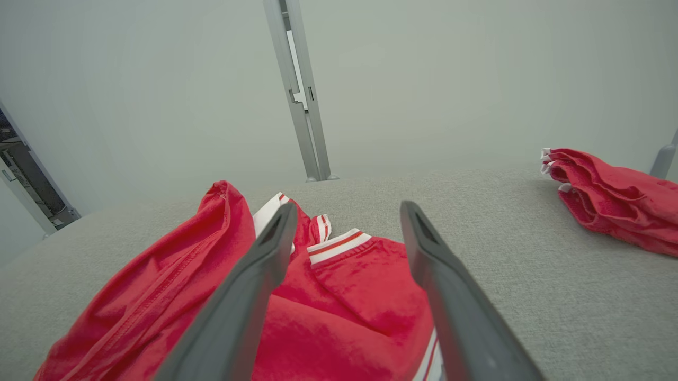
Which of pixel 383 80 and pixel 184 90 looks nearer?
pixel 383 80

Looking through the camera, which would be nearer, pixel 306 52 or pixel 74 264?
pixel 74 264

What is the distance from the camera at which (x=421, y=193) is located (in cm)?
38.4

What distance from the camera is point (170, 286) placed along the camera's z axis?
0.21 metres

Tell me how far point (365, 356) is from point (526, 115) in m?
0.75

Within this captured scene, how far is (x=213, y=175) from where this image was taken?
0.84m

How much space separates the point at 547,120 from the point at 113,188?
138.5 cm

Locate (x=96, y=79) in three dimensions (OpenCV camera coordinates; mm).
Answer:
(-705, -322, 732)

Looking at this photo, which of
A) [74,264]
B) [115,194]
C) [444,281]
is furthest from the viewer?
[115,194]

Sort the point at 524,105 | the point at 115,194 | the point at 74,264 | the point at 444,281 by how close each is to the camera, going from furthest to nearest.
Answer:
the point at 115,194 → the point at 524,105 → the point at 74,264 → the point at 444,281

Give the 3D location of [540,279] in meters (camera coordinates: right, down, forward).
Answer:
(0.178, 0.080, 0.226)

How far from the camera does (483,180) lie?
1.301 feet

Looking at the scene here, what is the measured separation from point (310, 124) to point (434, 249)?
0.69 m

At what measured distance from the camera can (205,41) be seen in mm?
658

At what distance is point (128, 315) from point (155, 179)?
2.760 ft

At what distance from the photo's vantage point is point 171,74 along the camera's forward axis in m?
0.71

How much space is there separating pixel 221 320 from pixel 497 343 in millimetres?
63

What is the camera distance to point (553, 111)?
649 mm

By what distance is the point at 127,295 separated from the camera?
0.21m

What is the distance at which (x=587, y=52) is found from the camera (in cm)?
57.9

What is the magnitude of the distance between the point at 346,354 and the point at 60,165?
1.26 metres

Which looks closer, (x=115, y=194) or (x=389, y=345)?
(x=389, y=345)

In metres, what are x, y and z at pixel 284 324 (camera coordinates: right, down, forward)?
(-0.037, 0.093, 0.179)
